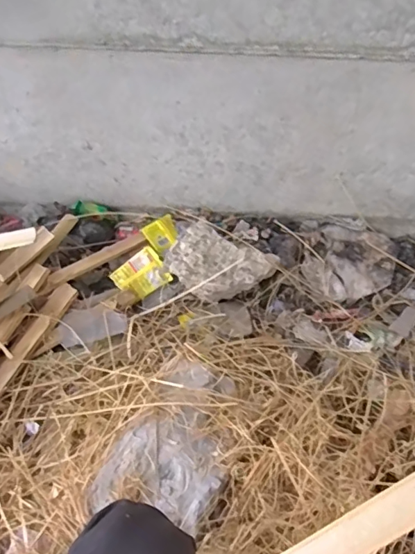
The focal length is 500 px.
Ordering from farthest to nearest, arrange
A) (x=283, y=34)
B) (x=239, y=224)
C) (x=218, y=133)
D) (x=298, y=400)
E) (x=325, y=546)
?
(x=239, y=224) → (x=218, y=133) → (x=283, y=34) → (x=298, y=400) → (x=325, y=546)

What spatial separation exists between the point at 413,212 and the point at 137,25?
76.1 cm

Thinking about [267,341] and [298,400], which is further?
[267,341]

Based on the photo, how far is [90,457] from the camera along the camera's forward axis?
0.82 m

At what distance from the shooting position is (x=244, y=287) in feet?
3.62

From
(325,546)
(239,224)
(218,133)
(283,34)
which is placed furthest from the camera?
(239,224)

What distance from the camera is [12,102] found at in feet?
3.59

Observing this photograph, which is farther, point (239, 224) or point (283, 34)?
point (239, 224)

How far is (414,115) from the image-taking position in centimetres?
108.1

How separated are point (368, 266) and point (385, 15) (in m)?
0.52

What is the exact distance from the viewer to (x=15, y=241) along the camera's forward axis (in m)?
1.06

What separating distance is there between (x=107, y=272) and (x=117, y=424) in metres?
0.46

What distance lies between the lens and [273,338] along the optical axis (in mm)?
1091

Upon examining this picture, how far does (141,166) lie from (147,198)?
3.51 inches

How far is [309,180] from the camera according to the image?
120.9 cm

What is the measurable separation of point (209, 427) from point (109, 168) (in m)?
0.66

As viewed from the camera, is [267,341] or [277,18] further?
[267,341]

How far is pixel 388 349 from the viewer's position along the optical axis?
1058 millimetres

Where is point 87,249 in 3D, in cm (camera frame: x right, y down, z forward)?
(-29.3, -6.4, 121.8)

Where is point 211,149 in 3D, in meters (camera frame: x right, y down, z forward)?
(0.008, -0.278, 1.144)

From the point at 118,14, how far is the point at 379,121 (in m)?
0.56

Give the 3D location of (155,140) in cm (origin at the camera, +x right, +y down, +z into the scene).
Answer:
(-11.6, -29.6, 113.5)

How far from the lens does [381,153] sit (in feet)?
3.77
